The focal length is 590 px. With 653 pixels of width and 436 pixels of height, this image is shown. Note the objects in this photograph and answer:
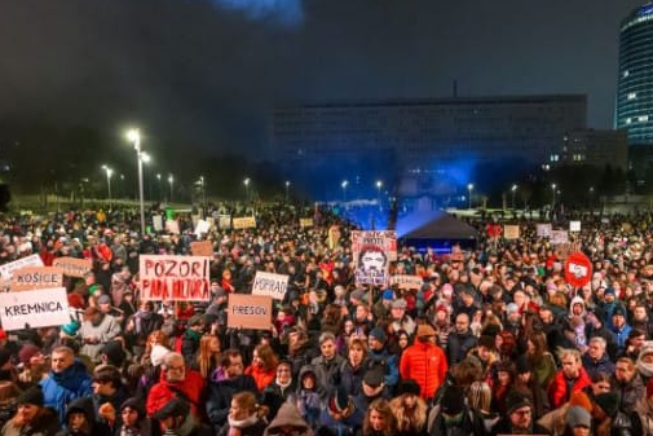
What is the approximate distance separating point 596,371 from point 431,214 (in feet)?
68.5

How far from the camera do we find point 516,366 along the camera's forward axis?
21.8ft

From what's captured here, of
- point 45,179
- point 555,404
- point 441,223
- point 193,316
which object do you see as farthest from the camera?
point 45,179

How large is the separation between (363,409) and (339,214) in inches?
2771

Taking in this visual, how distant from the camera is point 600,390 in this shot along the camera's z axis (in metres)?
5.60

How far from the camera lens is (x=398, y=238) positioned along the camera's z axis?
2548 centimetres

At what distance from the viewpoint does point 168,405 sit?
200 inches

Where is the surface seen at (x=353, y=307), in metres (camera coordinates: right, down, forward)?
(0.62, 1.90, 12.29)

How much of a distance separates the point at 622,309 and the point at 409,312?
4090 mm

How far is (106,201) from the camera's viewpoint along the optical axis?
7916 centimetres

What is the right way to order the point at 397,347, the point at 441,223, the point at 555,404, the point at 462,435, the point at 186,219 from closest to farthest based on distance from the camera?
the point at 462,435 → the point at 555,404 → the point at 397,347 → the point at 441,223 → the point at 186,219

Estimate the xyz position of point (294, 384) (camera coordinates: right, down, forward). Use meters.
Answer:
(-0.35, 1.98, 6.93)

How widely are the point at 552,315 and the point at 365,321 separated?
3490 millimetres

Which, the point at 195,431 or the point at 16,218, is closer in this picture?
the point at 195,431

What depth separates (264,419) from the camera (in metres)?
5.29

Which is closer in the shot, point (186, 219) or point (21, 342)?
point (21, 342)

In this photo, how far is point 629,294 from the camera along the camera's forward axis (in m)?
12.0

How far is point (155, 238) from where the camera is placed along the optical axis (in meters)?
28.2

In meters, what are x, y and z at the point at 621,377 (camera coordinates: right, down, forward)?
(3.23, 1.75, 5.98)

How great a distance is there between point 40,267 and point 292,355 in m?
4.49

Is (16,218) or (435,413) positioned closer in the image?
(435,413)

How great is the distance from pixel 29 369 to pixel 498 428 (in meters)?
5.90

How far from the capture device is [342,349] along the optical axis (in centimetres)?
823
